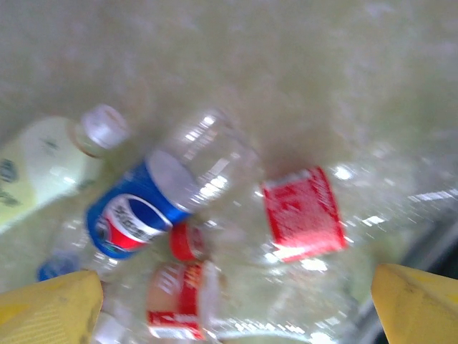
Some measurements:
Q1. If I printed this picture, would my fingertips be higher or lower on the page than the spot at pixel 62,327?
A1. higher

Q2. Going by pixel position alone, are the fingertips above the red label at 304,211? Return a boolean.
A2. false

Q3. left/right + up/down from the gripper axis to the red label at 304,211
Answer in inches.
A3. 1.8 right; 1.1 down

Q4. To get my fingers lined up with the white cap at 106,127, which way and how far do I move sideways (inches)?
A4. 3.7 left

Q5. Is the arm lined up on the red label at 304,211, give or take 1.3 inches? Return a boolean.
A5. false

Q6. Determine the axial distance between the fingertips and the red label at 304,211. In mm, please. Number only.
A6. 86

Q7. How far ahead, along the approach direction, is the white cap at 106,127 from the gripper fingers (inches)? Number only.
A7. 5.2

